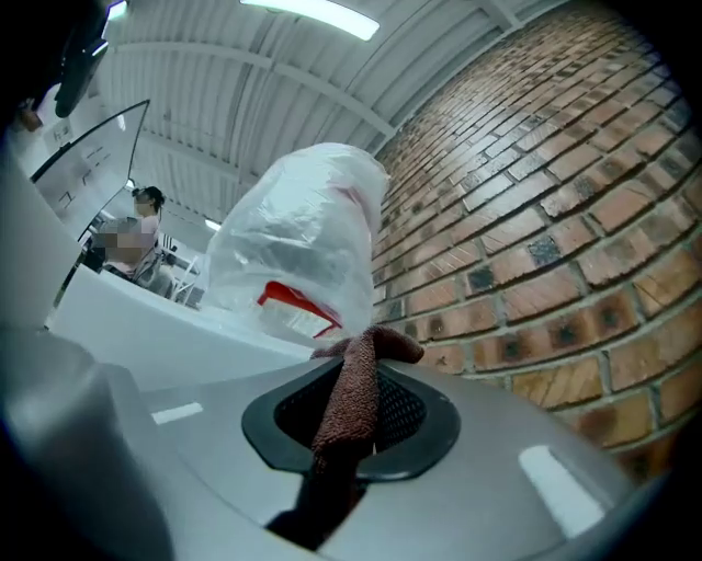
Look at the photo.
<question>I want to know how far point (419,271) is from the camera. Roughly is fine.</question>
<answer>Roughly 37cm from the viewpoint.</answer>
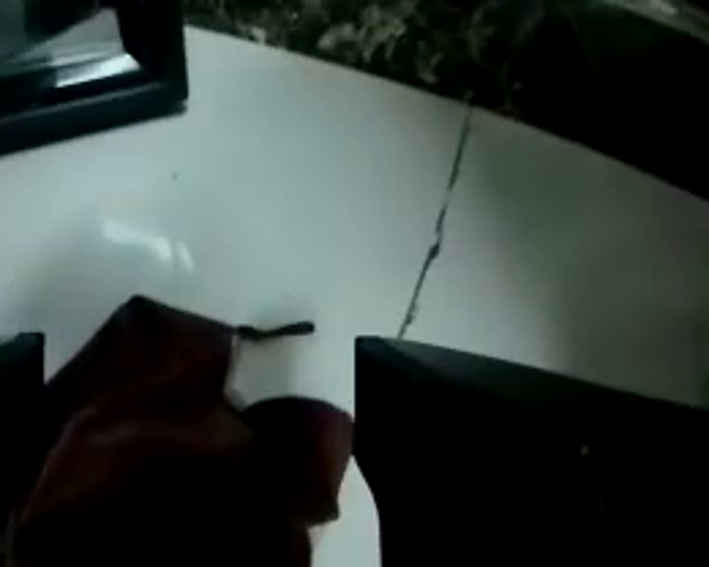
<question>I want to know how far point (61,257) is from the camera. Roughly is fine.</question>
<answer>Roughly 20cm from the viewpoint.</answer>
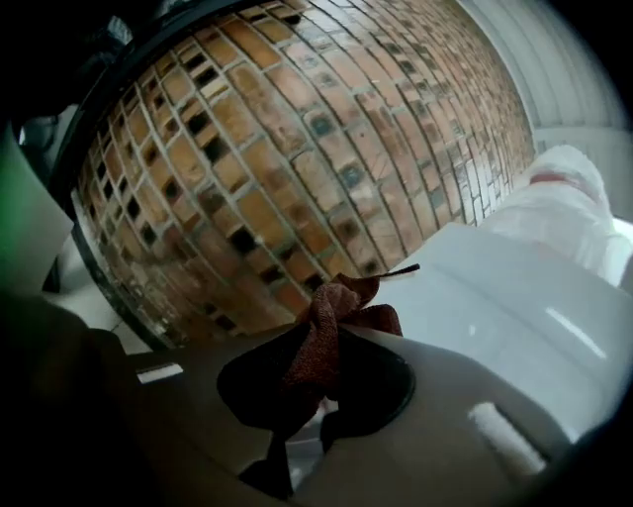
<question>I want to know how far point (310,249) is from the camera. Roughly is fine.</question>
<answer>Roughly 29cm from the viewpoint.</answer>
